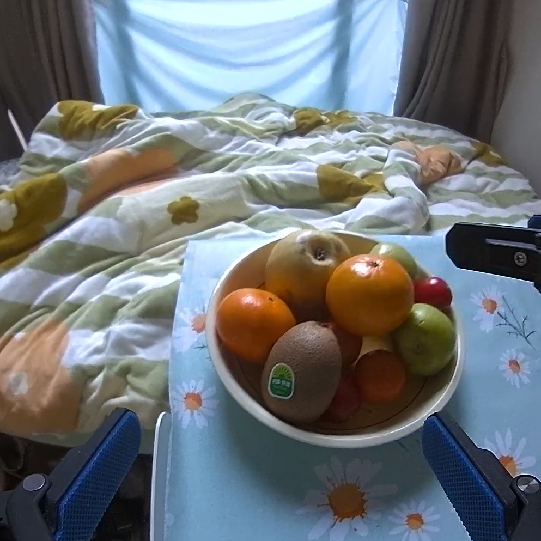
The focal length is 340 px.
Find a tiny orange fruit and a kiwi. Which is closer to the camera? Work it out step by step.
Tiny orange fruit: pixel (253, 318), depth ≈ 21.8 cm
Kiwi: pixel (304, 364), depth ≈ 19.3 cm
Comparison: 19.3 < 21.8
Answer: kiwi
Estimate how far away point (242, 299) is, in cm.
22.7
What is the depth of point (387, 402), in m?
0.229
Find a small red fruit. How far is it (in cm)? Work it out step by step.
Location: (346, 401)
Edge pixels: (335, 422), (356, 380)
Apparent size = √((356 - 335)² + (422 - 380)²) = 47 px
Physical size ≈ 3.1 cm
Depth = focal length · physical size / apparent size = 340 · 3.1 / 47 = 22.4 cm
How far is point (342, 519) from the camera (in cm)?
18.7
